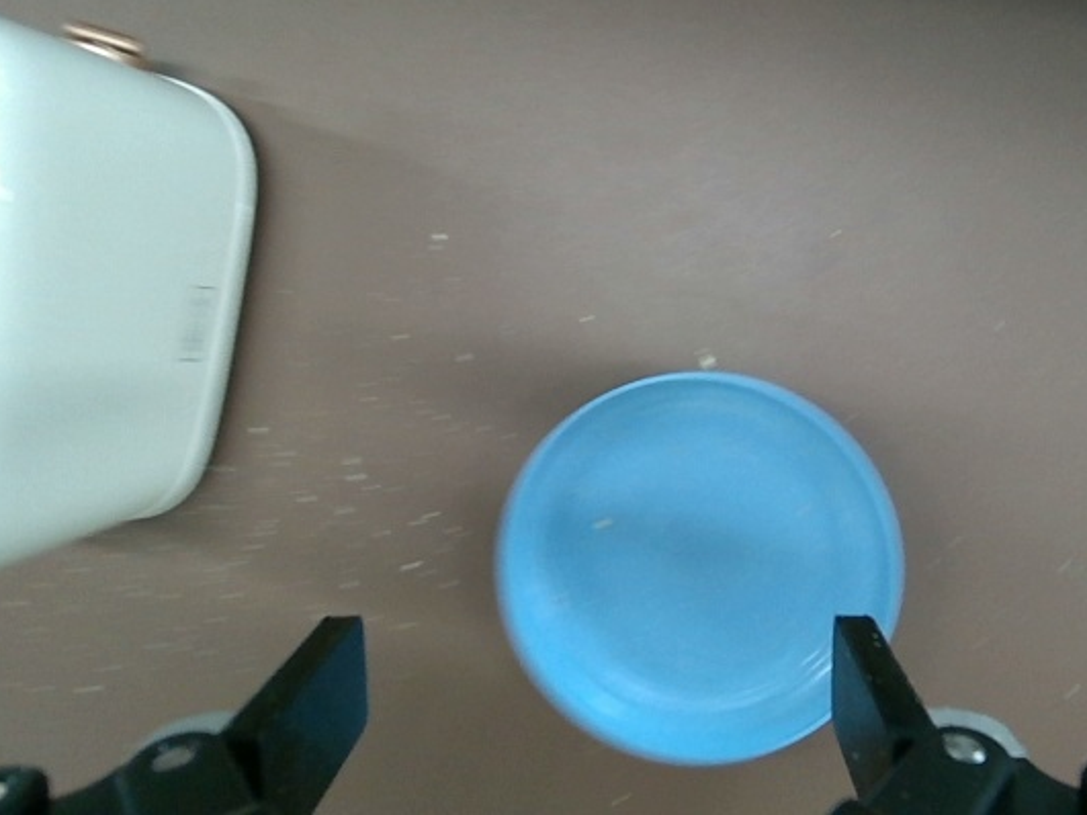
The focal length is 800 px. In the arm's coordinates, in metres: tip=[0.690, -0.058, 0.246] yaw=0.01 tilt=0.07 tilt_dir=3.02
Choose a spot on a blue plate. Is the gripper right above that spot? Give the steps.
Blue plate: at (692, 529)
Where the gripper would land: (665, 416)
Offset right in the image ~ 0.013 m
Offset up in the image ~ -0.060 m
Image right, in the arm's axes = (cos(yaw), sin(yaw)) = (cos(0.01), sin(0.01)) = (1.000, 0.010)
Image up, in the arm's axes = (-sin(yaw), cos(yaw)) = (-0.010, 1.000)
Move = offset right * image right + offset up * image up = 0.013 * (1.000, 0.010) + (-0.060) * (-0.010, 1.000) = (0.014, -0.060) m
New position = tip + move = (0.690, -0.058) + (0.014, -0.060) = (0.704, -0.118) m
Distance to move = sqrt(0.014**2 + (-0.060)**2) = 0.062 m
Lined up (within 0.02 m)? 0.062 >= 0.02, so no
